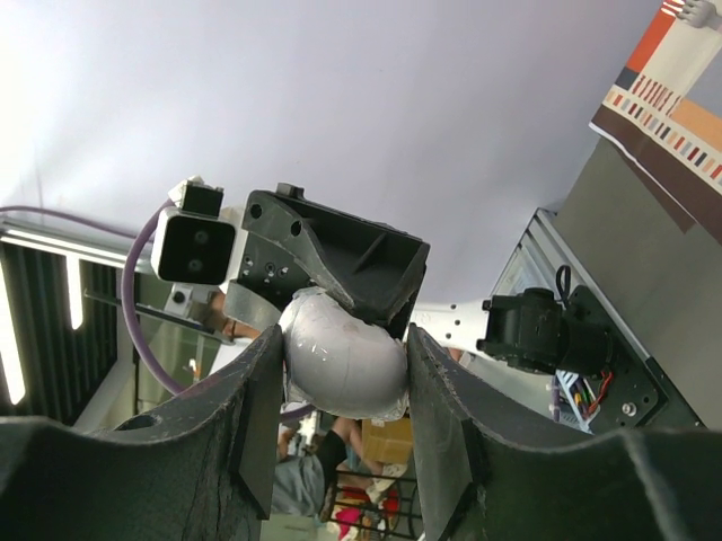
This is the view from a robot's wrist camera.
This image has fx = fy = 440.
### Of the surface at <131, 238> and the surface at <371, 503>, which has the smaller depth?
the surface at <131, 238>

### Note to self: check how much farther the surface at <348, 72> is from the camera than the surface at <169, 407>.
55.3 centimetres

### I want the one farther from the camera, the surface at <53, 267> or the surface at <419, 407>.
the surface at <53, 267>

